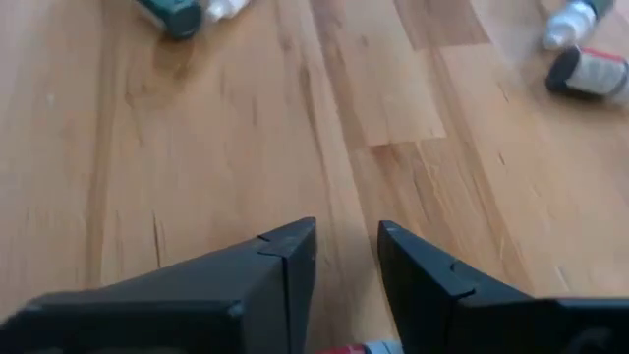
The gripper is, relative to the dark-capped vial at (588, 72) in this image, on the left.
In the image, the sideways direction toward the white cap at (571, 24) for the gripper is right.
